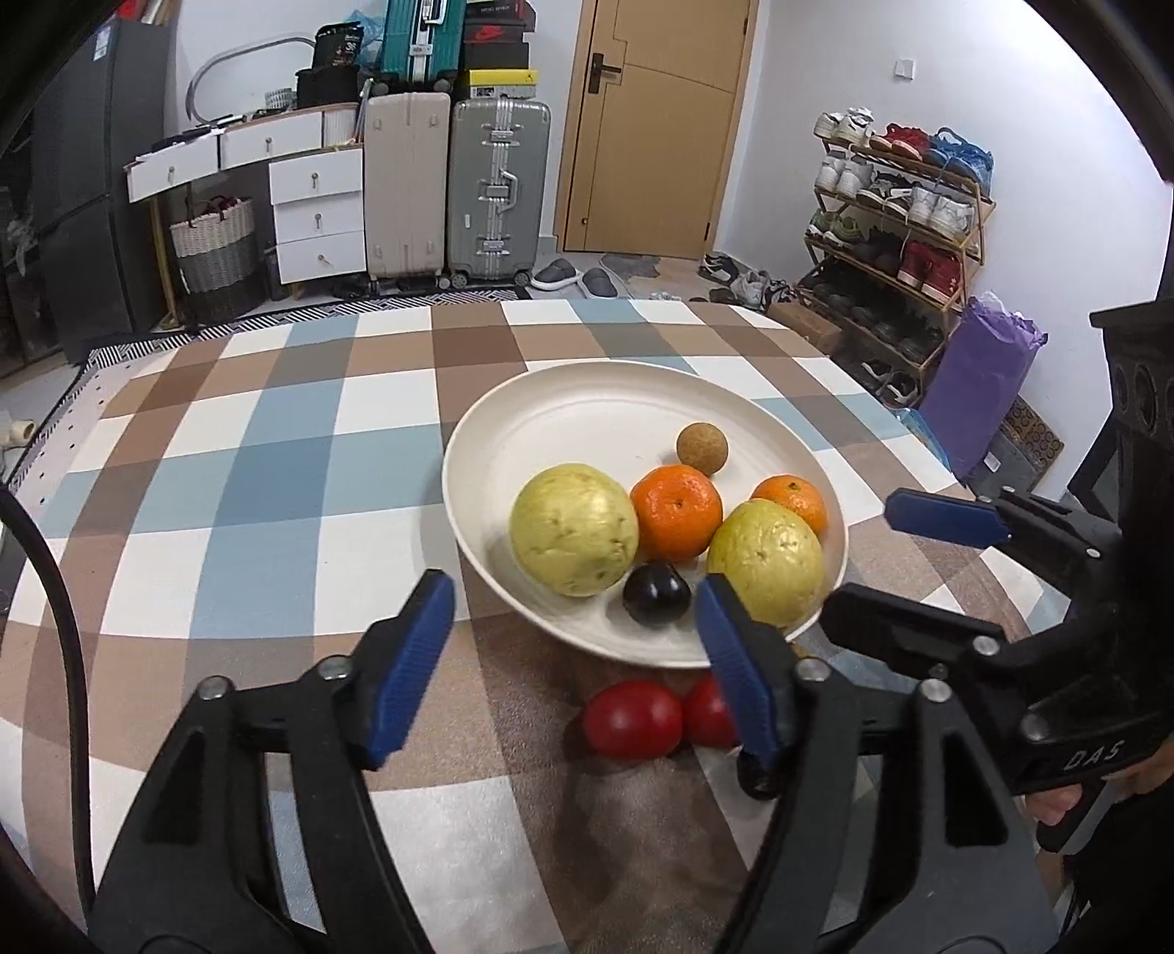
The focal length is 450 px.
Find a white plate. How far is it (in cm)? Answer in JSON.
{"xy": [617, 419], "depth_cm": 26.9}
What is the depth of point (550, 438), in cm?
24.8
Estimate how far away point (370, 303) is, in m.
1.430
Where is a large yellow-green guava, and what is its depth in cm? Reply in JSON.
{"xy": [572, 521], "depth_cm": 15.2}
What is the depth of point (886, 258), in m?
1.153
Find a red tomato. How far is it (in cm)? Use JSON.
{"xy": [629, 720], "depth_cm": 12.0}
